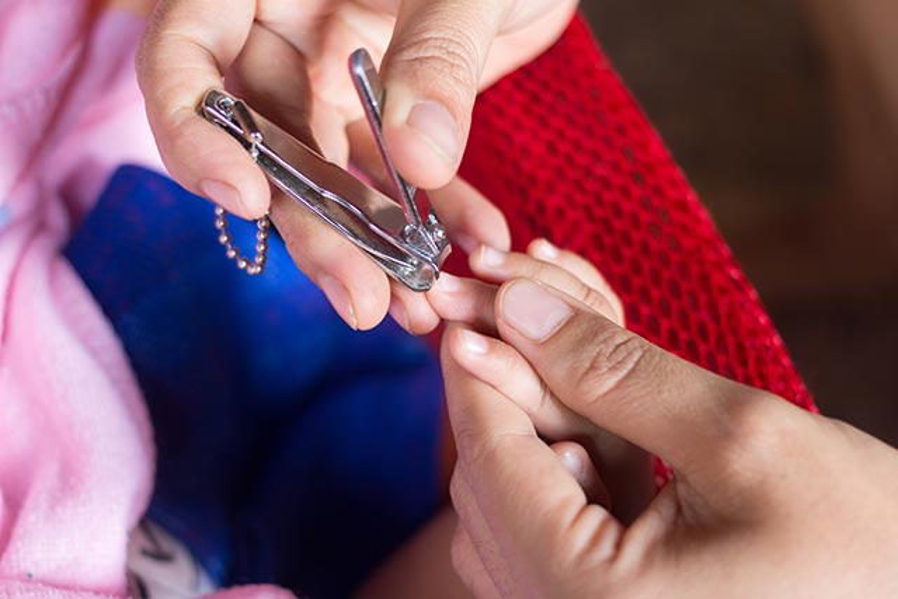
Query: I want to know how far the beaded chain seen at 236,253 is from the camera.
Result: Its depth is about 34.0 centimetres.
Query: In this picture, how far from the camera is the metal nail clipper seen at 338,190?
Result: Somewhere near 30.8 centimetres.
